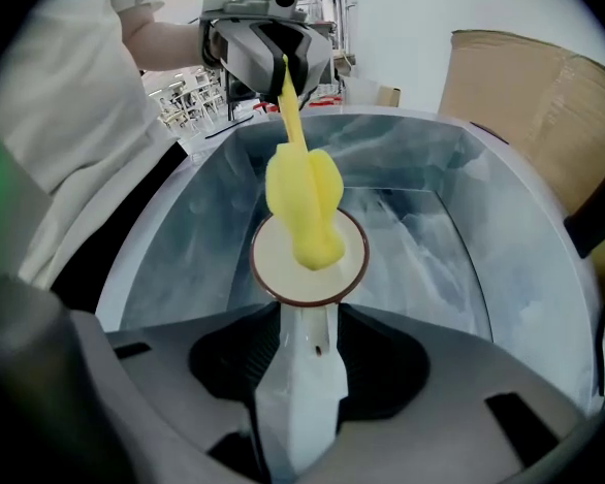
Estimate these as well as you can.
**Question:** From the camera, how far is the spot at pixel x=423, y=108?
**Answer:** 0.341m

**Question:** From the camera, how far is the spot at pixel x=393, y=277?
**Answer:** 0.175m

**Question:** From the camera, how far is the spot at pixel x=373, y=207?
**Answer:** 0.234m

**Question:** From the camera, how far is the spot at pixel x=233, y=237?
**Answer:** 0.196m

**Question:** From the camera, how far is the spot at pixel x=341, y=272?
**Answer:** 0.099m

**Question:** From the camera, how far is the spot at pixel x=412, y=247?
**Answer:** 0.192m

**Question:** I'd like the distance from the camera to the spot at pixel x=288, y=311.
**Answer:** 0.172m

